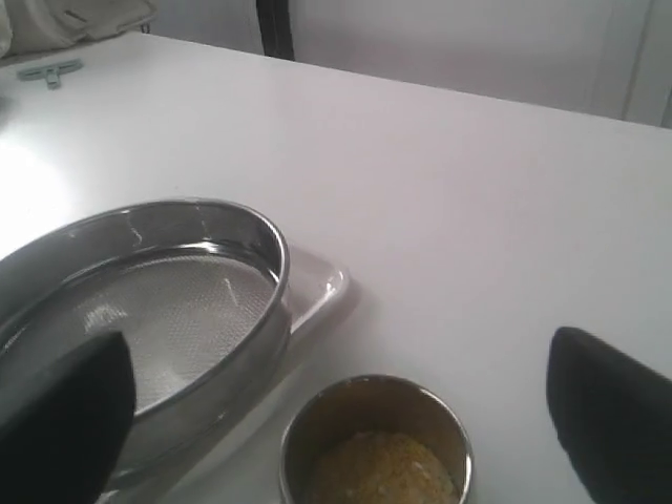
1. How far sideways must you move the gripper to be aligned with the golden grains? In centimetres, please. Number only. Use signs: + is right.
+2.2
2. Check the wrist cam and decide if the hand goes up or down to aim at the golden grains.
down
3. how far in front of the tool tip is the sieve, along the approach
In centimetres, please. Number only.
13.7
